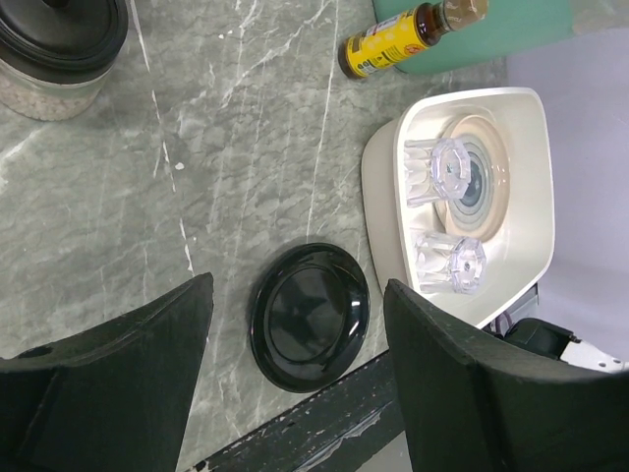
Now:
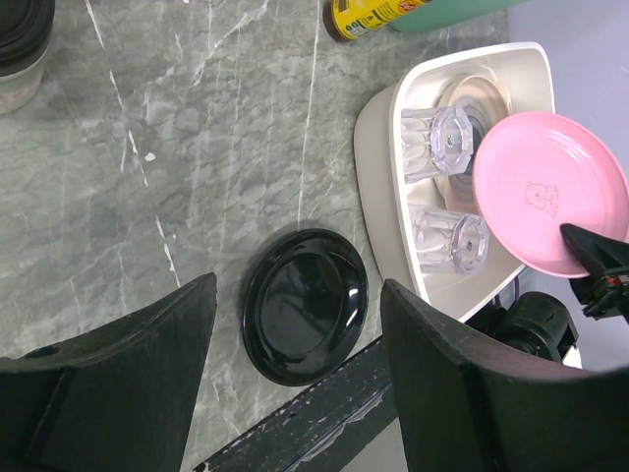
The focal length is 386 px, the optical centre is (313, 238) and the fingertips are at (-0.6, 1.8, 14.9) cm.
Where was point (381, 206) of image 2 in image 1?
[384, 225]
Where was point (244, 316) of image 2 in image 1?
[252, 319]
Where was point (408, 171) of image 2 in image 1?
[410, 196]
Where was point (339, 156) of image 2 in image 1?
[347, 180]
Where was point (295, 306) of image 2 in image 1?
[300, 314]
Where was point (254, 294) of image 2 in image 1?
[264, 300]
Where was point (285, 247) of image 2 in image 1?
[293, 258]
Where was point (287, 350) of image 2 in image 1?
[291, 356]
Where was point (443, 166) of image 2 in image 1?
[443, 191]
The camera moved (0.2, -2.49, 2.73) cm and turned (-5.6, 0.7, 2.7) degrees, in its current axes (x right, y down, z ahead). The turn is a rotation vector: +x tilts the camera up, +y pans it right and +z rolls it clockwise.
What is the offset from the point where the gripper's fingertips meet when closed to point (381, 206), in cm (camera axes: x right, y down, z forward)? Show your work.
Match in image 1: (384, 225)
Lens distortion: small
With the camera's turn undone = (384, 225) rotated by (5.6, -0.7, -2.7) degrees = (378, 184)
Shift in y = 184 - 206 = -22 px
Pixels from centre = 184 - 238 = -54 px
Depth = (focal length * move down - pixels from centre * move ahead) / shift = (386 * (-2.49) - (-54) * 2.73) / (-22) = (-961.14 - (-147.42)) / (-22) = -813.72 / (-22) = 37.0 cm
Right of the camera = (x - centre x) * depth / focal length = (381 - 313) * 37.0 / 386 = 6.5 cm
Down from the camera = (y - centre y) * depth / focal length = (206 - 238) * 37.0 / 386 = -3.1 cm
From the fingertips = (right, down, depth) - fingertips = (6.5, -3.1, 37.0) - (-0.6, 1.8, 14.9) = (7.1, -4.9, 22.1) cm
Is that point where the fingertips would close? no
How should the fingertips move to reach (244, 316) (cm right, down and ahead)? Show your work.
Match in image 1: (252, 319)
Lens distortion: small
With the camera's turn undone = (252, 319) rotated by (5.6, -0.7, -2.7) degrees = (251, 283)
Shift in y = 283 - 316 = -33 px
Pixels from centre = 283 - 238 = 45 px
Depth = (focal length * move down - pixels from centre * move ahead) / shift = (386 * (-2.49) - 45 * 2.73) / (-33) = (-961.14 - 122.85) / (-33) = -1083.99 / (-33) = 32.8 cm
Right of the camera = (x - centre x) * depth / focal length = (244 - 313) * 32.8 / 386 = -5.9 cm
Down from the camera = (y - centre y) * depth / focal length = (316 - 238) * 32.8 / 386 = 6.6 cm
From the fingertips = (right, down, depth) - fingertips = (-5.9, 6.6, 32.8) - (-0.6, 1.8, 14.9) = (-5.3, 4.8, 17.9) cm
Is that point where the fingertips would close? no
